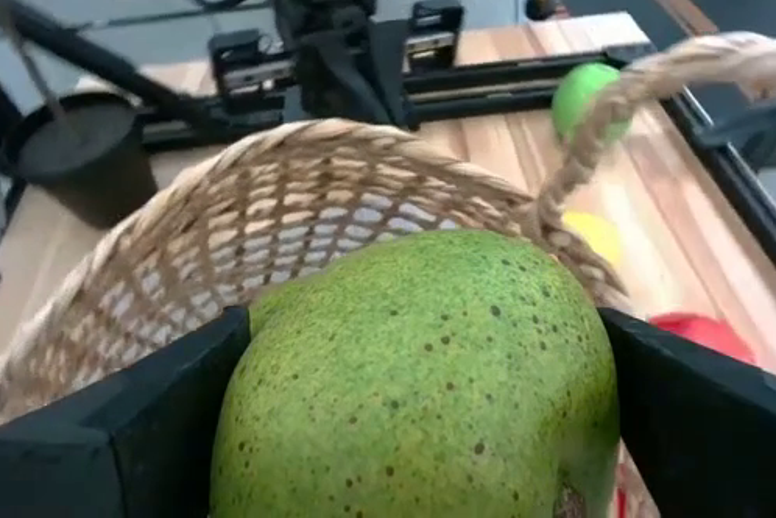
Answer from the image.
**Question:** Under 8.2 centimeters from my fingertips to the speckled green pear at <415, 378>? (yes/no)
**Answer:** Yes

